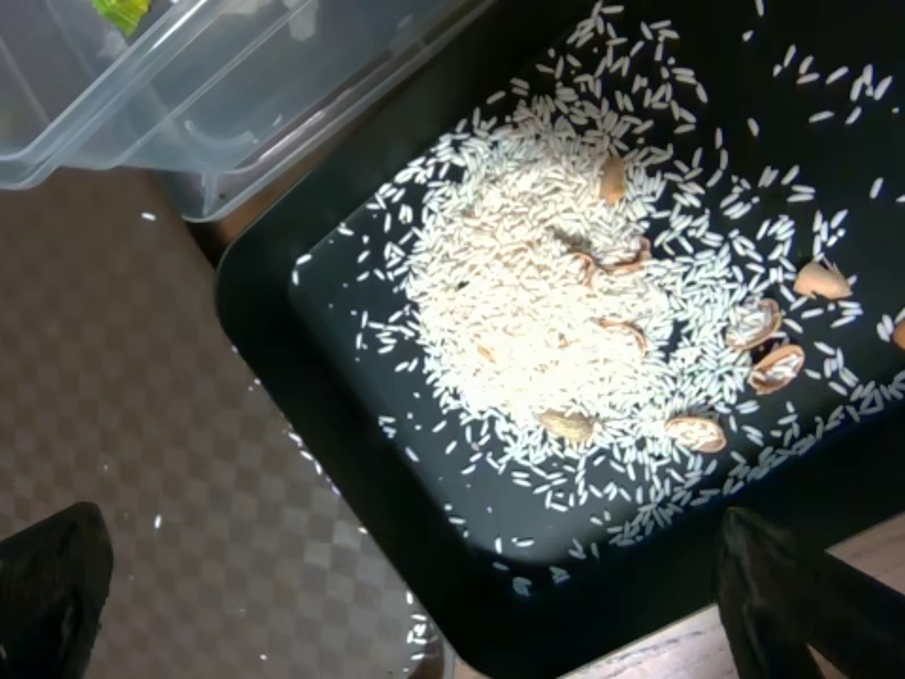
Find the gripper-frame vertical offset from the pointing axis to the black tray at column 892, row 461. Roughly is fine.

Down by 4 centimetres.

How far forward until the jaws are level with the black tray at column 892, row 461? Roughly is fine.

8 centimetres.

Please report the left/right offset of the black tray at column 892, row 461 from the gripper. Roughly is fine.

Right by 15 centimetres.

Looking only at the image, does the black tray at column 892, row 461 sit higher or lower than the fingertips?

Higher.

